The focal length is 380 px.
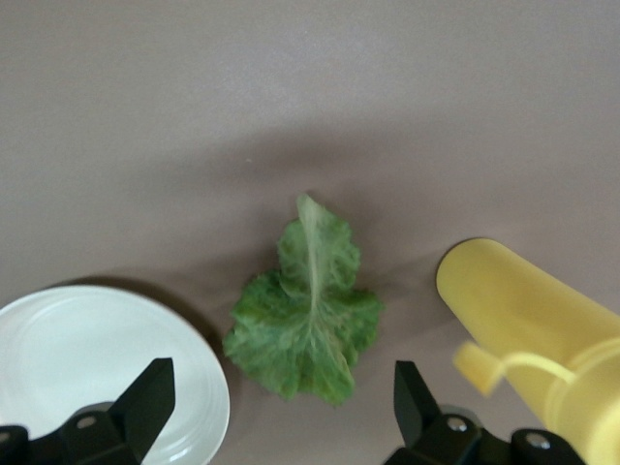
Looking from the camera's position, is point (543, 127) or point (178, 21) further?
point (543, 127)

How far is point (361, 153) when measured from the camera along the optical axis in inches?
10.60

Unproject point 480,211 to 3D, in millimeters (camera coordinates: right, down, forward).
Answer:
(128, -17, 286)

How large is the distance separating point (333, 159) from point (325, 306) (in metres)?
0.109

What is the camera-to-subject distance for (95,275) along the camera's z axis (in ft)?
0.936

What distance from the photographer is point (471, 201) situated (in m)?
0.283

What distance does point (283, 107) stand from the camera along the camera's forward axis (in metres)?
0.258

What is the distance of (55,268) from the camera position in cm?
28.2

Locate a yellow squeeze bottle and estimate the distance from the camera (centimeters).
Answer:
[533, 329], 18.8 centimeters

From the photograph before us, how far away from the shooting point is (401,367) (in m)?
0.139

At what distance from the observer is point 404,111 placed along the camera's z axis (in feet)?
0.860

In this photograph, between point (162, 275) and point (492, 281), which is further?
point (162, 275)

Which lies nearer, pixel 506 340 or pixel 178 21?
pixel 506 340

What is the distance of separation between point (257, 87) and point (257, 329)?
0.175 metres

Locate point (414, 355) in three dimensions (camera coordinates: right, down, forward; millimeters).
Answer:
(87, 104, 321)

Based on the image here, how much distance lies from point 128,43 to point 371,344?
28.5 centimetres

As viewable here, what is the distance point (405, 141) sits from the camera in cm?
26.8

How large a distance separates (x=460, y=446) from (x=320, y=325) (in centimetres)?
19.6
